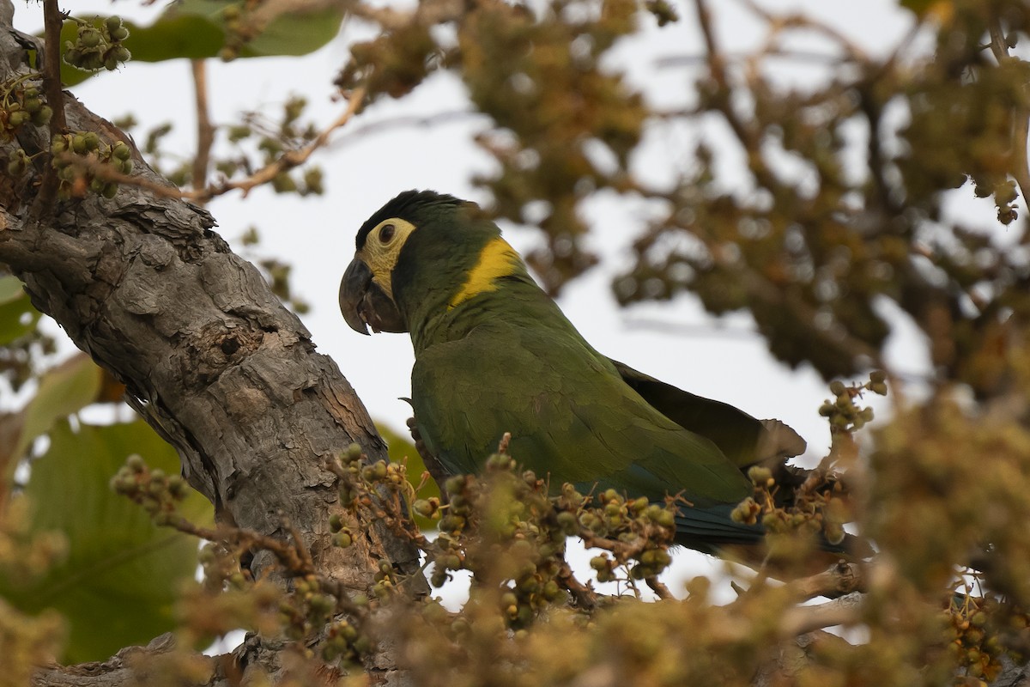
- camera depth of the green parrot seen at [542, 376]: 0.71 metres.
